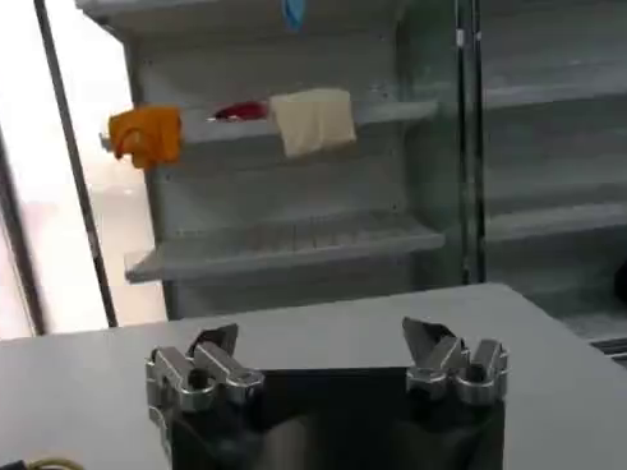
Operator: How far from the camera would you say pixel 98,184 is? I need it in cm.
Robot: 170.3
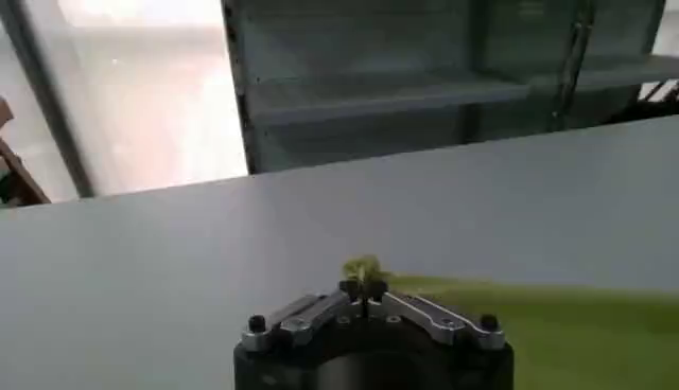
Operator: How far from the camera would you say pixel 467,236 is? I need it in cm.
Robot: 31.6
